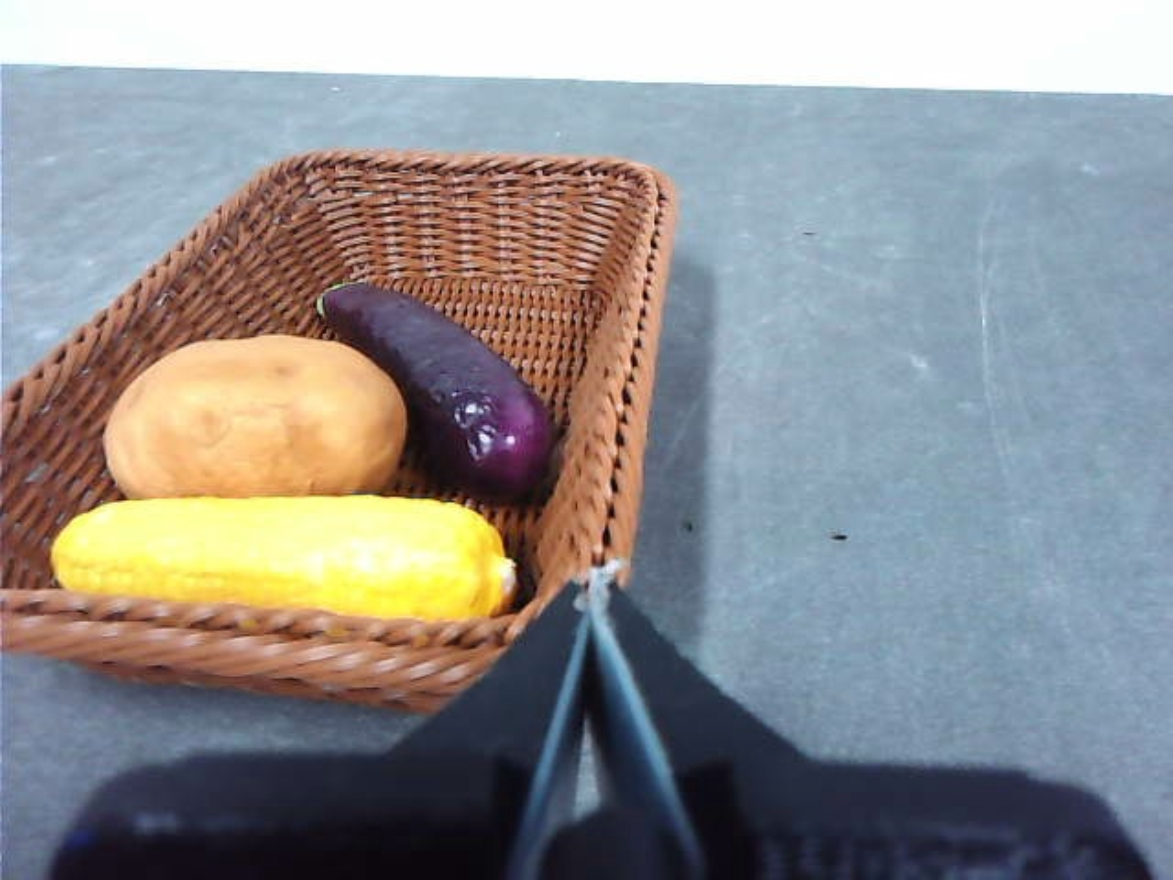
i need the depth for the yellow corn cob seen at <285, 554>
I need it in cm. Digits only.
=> 21.4
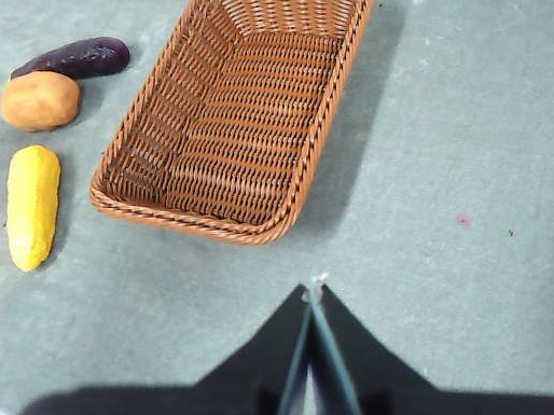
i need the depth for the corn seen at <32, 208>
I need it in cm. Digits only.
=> 45.6
